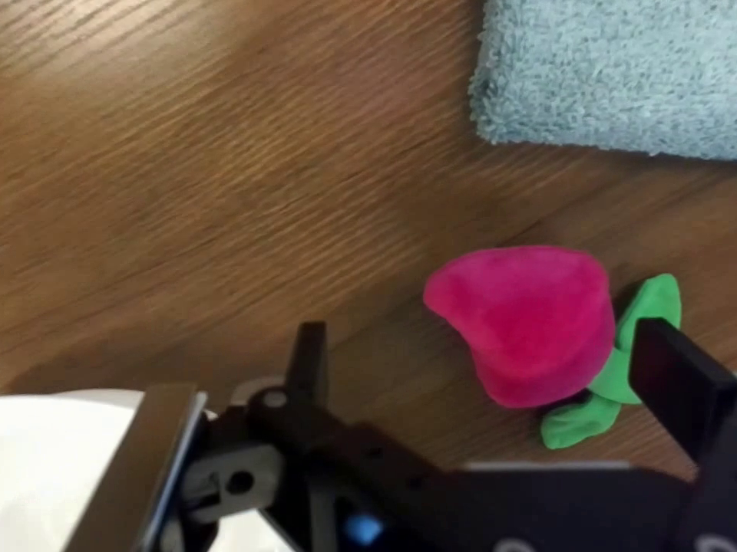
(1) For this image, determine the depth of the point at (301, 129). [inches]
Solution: 8.0 inches
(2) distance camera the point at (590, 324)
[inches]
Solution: 7.7 inches
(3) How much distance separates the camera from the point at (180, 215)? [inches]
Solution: 8.4 inches
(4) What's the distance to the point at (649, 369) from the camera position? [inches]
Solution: 5.9 inches
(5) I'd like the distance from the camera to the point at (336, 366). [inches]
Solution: 9.4 inches
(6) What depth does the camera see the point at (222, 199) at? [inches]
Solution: 8.3 inches
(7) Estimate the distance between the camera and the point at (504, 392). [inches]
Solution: 8.2 inches
